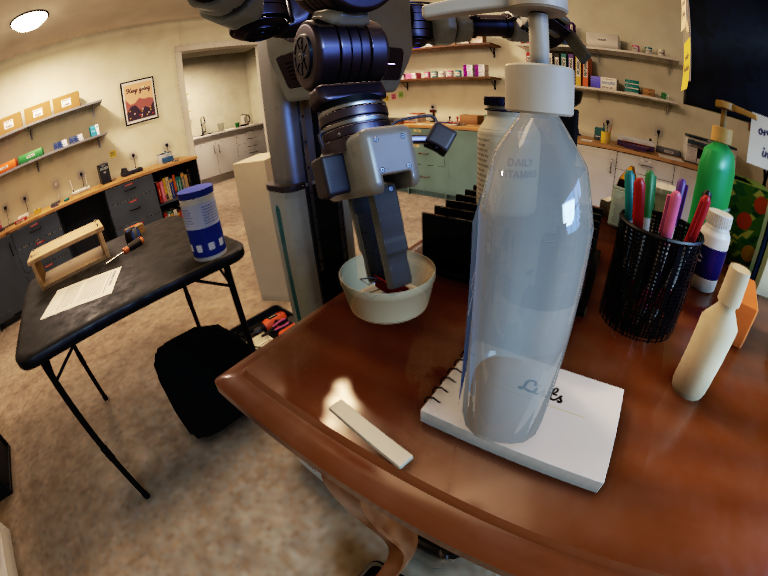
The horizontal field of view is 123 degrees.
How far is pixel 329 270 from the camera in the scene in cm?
93.3

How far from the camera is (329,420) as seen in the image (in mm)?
232

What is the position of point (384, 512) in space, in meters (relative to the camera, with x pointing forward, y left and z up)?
(0.186, 0.000, -0.134)

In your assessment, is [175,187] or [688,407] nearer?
[688,407]

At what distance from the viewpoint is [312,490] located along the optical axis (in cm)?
104.8

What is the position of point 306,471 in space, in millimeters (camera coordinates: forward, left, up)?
(1116, 269, -637)

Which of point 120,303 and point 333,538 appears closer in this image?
point 120,303

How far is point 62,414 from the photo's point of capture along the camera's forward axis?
1.251 meters

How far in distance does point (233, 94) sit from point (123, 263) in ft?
20.930

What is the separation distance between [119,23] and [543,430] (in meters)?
4.353

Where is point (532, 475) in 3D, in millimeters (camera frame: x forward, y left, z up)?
(181, -88, -112)

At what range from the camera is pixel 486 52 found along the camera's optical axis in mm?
3133

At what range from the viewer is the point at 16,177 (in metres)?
2.046

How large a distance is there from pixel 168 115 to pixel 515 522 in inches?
172.61

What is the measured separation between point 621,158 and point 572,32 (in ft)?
8.250

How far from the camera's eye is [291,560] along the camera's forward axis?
824 millimetres

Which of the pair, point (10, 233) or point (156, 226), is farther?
point (10, 233)

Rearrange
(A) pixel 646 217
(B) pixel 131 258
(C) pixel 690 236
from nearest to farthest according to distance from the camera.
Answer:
(C) pixel 690 236 → (A) pixel 646 217 → (B) pixel 131 258

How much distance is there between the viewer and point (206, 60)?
5.144m

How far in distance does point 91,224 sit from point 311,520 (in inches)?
54.27

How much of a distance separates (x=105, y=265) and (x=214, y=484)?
0.880 meters

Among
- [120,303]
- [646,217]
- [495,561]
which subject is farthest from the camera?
[120,303]

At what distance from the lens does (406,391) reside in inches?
9.95
